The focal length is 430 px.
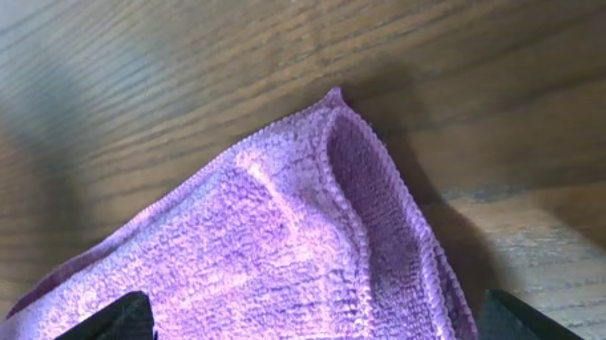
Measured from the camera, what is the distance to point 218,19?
20.1 centimetres

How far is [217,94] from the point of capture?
0.200 metres

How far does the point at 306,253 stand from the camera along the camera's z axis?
0.470 ft

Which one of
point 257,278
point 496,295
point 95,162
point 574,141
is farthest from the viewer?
point 95,162

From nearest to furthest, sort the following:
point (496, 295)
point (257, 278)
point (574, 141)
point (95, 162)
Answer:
1. point (496, 295)
2. point (574, 141)
3. point (257, 278)
4. point (95, 162)

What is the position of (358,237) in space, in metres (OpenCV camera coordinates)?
(0.017, 0.021, 0.134)

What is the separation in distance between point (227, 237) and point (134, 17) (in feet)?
0.488

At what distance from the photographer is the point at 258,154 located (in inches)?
5.81

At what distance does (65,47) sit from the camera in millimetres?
279

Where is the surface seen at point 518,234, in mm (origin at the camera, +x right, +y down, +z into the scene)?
(65, 19, 127)

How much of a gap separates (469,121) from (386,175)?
0.032m

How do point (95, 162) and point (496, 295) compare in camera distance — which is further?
point (95, 162)

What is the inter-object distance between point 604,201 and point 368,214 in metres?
0.066

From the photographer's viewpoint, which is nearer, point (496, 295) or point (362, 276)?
point (496, 295)

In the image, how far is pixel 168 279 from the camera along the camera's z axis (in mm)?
173

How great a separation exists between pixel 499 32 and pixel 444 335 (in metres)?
0.094

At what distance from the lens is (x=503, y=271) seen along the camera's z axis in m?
0.130

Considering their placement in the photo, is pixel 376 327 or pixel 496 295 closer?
pixel 496 295

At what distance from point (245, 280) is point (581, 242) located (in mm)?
108

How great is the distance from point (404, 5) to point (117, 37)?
17.2cm

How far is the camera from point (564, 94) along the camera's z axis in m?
0.121

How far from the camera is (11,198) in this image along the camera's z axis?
31.9cm

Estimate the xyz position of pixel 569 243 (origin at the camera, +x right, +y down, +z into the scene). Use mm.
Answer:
(75, 21, 120)
